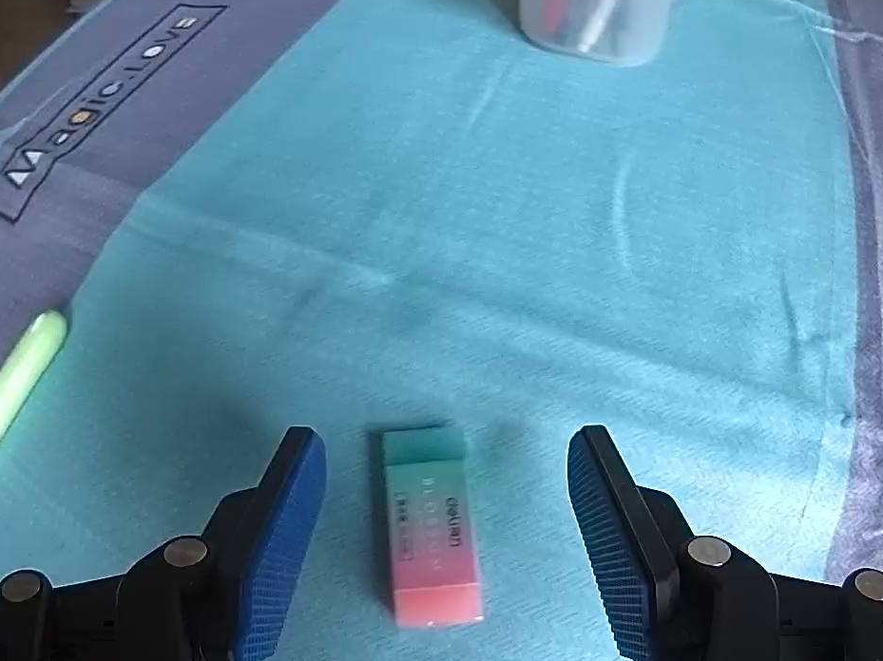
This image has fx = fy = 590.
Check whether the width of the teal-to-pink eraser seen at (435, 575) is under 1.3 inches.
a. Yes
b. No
a.
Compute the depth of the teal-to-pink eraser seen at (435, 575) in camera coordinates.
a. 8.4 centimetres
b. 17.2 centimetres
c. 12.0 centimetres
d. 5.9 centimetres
c.
